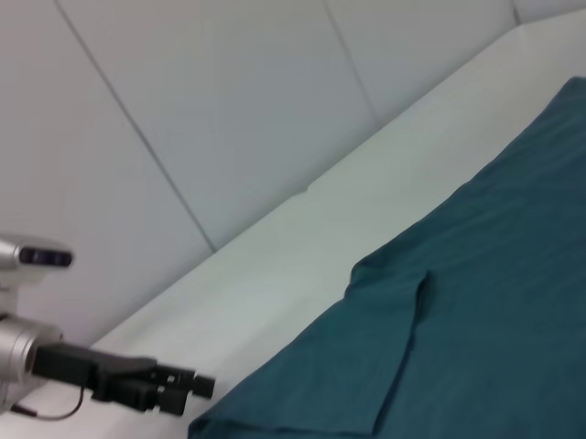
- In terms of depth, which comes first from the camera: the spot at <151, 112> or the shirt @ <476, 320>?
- the shirt @ <476, 320>
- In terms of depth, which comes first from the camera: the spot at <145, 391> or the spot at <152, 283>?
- the spot at <145, 391>
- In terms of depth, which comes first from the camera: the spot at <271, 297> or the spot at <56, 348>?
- the spot at <56, 348>
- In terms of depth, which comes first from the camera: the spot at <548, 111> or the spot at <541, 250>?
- the spot at <541, 250>
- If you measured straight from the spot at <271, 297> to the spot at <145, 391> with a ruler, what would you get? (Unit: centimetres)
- 24.0cm
